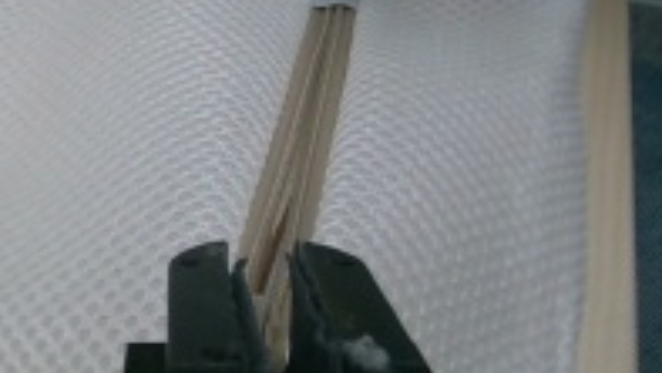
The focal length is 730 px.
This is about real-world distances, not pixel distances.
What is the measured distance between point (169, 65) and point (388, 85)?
60 millimetres

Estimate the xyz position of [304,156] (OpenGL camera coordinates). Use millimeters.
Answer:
(-7, 7, -187)

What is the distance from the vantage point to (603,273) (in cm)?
19.3

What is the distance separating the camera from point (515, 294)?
0.575 feet

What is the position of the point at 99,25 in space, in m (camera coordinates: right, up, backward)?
(-0.067, 0.047, -0.207)

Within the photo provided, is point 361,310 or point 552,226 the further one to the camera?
point 552,226

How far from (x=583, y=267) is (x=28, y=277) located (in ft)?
0.44

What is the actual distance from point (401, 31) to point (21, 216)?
0.12 meters

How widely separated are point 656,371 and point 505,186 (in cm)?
11.9

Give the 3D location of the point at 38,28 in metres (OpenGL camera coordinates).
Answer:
(-0.085, 0.046, -0.204)

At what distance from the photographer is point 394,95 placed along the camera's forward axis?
201 mm

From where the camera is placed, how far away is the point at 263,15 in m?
0.22

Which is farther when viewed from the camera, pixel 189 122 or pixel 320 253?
pixel 189 122

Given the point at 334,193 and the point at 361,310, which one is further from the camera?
the point at 334,193

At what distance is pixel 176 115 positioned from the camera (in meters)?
0.19

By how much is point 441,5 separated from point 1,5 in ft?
0.42

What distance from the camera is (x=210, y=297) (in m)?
0.09

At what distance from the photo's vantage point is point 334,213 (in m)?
0.17

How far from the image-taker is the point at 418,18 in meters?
0.22

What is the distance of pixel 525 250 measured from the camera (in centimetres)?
18.2

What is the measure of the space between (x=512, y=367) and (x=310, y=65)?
0.313ft
